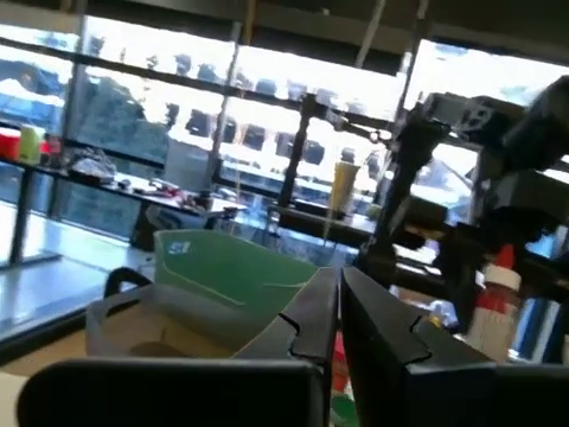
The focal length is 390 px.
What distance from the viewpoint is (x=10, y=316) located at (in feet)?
6.953

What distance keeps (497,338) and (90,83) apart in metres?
4.407

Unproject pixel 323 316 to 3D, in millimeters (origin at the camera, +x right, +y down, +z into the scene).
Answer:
(8, 20, 74)

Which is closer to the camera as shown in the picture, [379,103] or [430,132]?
[430,132]

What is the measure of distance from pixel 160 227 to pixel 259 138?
1189 millimetres

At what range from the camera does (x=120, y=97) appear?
3839 millimetres

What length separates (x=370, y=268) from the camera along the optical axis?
72.3 centimetres

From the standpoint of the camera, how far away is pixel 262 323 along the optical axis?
538mm

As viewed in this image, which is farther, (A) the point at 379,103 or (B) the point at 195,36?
(B) the point at 195,36

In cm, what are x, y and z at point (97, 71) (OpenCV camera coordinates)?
(-185.4, -140.9, 388.4)

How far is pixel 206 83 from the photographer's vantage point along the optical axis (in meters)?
3.654

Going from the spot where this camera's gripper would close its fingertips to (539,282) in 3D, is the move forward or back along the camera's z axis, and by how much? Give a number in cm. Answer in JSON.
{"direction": "forward", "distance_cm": 21.2}

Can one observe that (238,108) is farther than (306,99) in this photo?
Yes

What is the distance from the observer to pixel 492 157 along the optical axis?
0.384 meters

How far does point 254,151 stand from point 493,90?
2147 mm

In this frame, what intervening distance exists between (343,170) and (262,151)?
2.056 m

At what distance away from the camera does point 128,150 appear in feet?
12.572

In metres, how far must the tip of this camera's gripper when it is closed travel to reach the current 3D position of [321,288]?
0.021

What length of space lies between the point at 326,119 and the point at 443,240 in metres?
1.053

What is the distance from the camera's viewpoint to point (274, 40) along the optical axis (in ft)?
11.562

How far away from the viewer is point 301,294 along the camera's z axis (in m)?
0.085

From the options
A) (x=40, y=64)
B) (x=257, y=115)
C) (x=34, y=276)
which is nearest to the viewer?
(x=34, y=276)

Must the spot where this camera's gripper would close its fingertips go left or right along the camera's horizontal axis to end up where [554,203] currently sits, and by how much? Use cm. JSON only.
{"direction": "right", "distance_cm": 20.1}

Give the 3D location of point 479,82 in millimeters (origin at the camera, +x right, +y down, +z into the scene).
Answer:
(1669, -1120, 3206)

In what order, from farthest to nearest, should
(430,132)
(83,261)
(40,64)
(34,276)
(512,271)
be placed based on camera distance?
(40,64) > (83,261) > (34,276) > (430,132) > (512,271)

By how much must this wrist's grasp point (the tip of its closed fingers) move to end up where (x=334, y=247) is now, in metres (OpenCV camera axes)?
(0.154, 0.092, 1.158)

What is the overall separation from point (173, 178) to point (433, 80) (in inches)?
93.90
